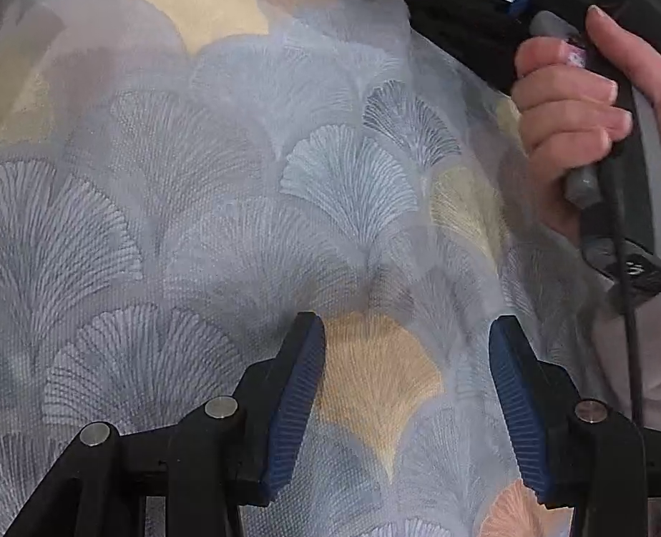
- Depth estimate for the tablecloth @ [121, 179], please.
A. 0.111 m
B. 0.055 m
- A. 0.111 m
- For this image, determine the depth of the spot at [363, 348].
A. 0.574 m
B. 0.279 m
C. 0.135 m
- C. 0.135 m
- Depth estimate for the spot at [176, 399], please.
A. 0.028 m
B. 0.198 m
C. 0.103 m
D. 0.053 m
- C. 0.103 m
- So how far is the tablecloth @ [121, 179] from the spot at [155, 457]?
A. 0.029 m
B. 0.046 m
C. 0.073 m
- C. 0.073 m
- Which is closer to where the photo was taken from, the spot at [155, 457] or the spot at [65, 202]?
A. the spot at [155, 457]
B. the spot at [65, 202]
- A. the spot at [155, 457]
